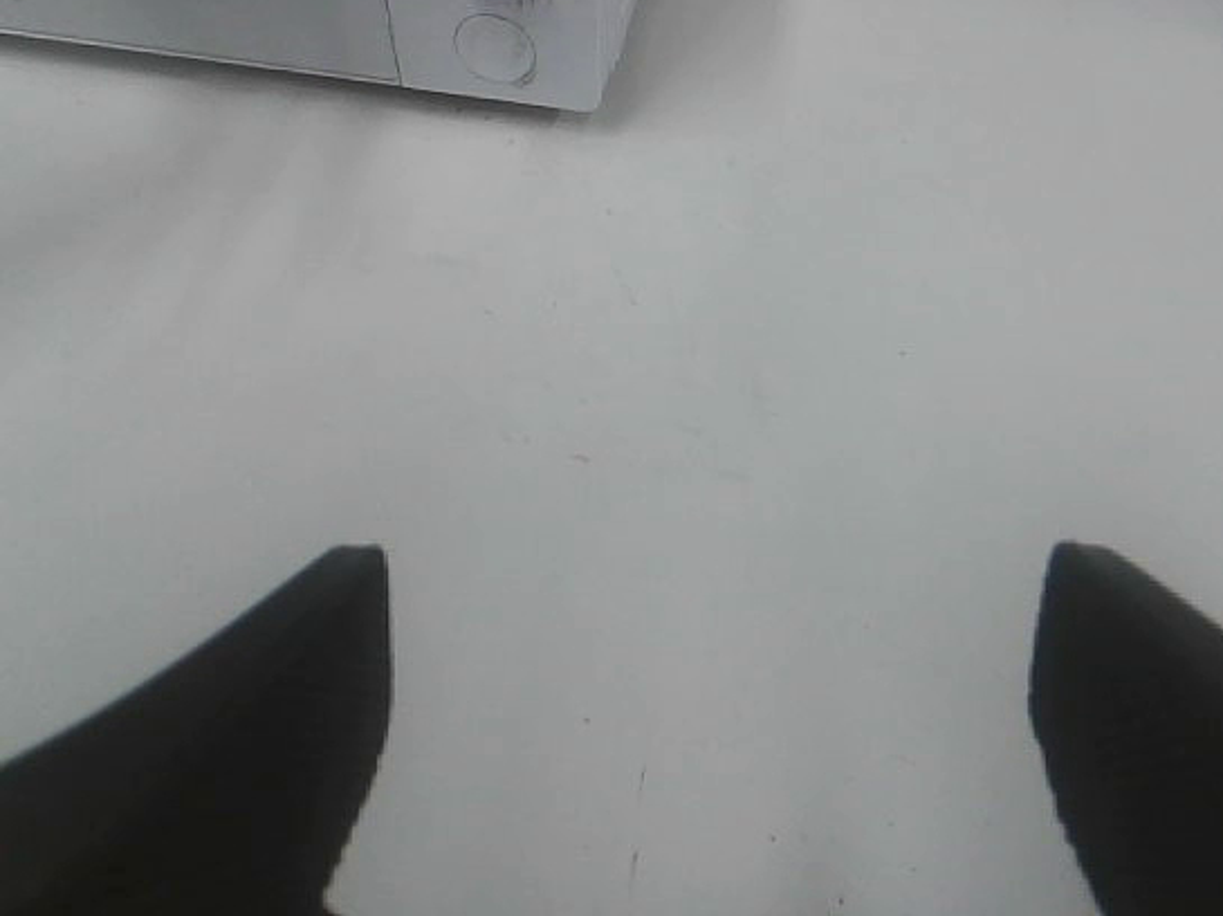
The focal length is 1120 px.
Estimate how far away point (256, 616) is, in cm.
9.8
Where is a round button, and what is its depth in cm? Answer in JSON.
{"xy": [497, 50], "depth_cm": 49.6}
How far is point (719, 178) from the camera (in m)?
0.52
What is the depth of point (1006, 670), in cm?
37.9
